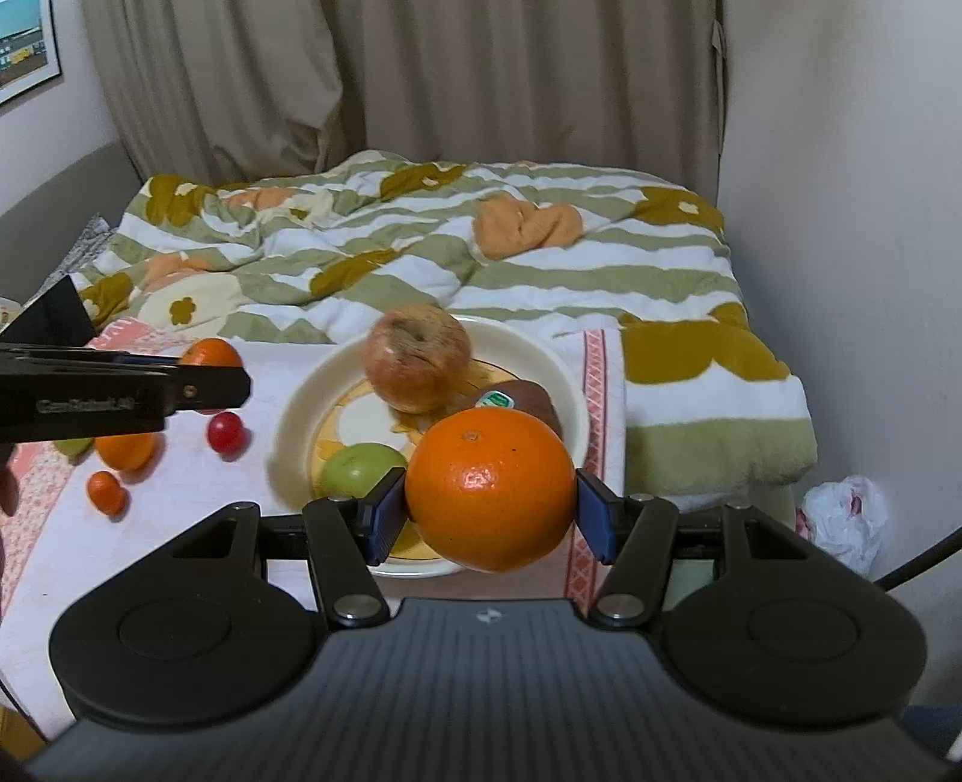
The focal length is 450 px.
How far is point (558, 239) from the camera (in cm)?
83.1
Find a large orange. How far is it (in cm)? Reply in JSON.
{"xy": [490, 491], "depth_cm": 11.3}
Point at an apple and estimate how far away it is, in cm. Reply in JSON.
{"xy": [418, 364], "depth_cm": 26.8}
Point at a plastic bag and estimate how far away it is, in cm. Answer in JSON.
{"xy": [842, 518], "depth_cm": 45.1}
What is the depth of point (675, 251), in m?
0.753
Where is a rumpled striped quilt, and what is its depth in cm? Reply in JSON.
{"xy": [542, 271], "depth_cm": 77.8}
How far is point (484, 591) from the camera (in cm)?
21.9
